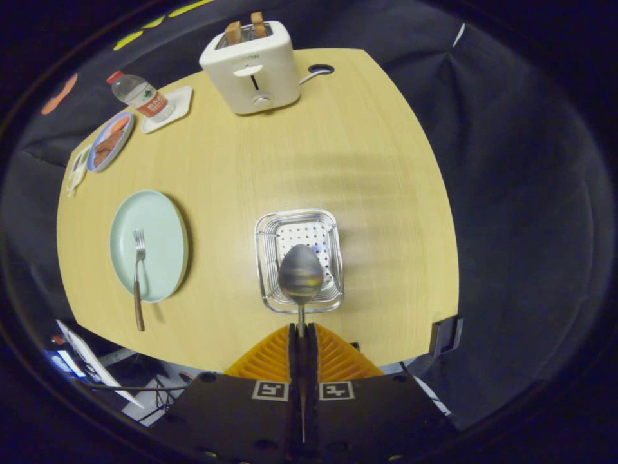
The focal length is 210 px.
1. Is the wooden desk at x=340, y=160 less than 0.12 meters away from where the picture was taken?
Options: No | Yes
No
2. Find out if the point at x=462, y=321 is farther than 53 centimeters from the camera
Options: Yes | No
No
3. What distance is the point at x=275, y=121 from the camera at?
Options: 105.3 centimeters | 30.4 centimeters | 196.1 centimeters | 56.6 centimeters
30.4 centimeters
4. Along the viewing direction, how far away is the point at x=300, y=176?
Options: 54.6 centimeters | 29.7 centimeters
29.7 centimeters
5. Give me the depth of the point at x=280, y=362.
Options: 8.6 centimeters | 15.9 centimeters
8.6 centimeters
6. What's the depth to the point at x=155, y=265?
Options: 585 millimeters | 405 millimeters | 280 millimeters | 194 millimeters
280 millimeters
